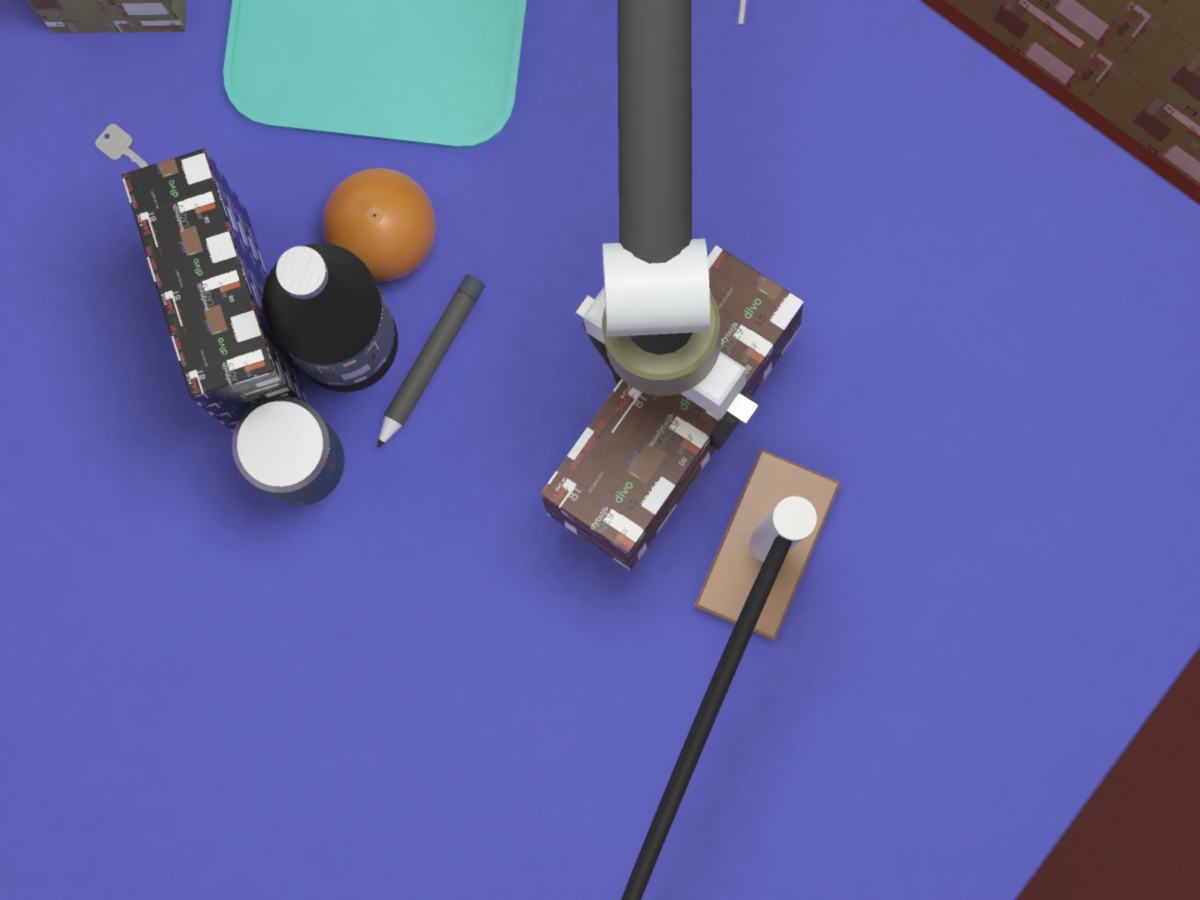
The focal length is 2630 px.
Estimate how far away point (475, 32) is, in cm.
193.2
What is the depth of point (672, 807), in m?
1.66
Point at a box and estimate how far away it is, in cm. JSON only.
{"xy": [210, 285], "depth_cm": 170.2}
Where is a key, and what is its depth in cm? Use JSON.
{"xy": [118, 145], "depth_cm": 192.2}
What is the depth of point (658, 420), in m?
1.76
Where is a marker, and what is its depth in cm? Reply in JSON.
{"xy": [430, 356], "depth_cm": 189.4}
